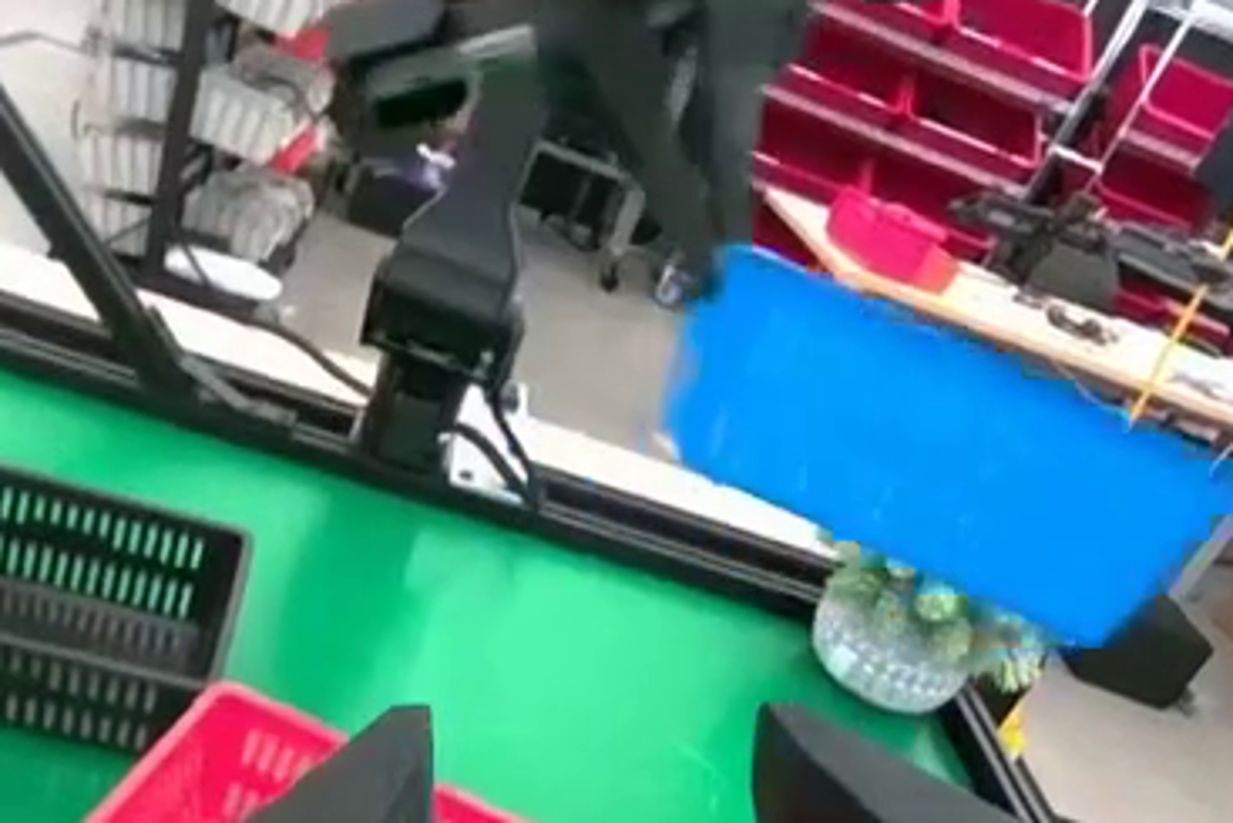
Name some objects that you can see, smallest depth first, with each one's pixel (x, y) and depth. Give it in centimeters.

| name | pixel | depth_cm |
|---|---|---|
| potted cactus | [895, 636] | 59.4 |
| red storage bin | [888, 240] | 232.9 |
| red storage bin | [959, 119] | 385.8 |
| red storage bin | [797, 152] | 394.9 |

